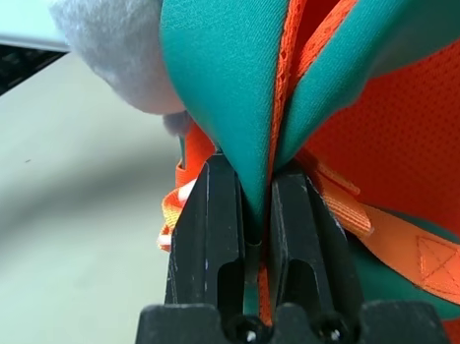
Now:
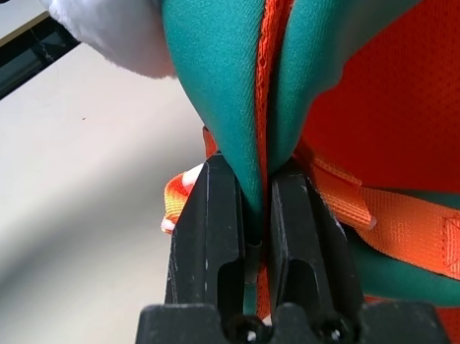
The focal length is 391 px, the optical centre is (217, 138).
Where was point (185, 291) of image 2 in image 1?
on the gripper
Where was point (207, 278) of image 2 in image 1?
on the gripper
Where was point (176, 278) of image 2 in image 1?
on the gripper
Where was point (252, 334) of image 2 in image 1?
on the gripper
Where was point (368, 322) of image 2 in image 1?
on the gripper
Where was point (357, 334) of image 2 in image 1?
on the gripper
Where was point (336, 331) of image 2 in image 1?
on the gripper
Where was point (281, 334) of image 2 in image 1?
on the gripper
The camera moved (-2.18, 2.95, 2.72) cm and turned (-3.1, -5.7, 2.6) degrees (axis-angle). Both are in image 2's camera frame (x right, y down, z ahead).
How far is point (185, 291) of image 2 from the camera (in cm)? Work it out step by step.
Match in image 1: it moves with the camera, so can't triangulate
Estimated depth ≈ 7.5 cm
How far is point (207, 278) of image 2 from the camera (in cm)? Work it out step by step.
Match in image 1: it moves with the camera, so can't triangulate
Estimated depth ≈ 7.6 cm
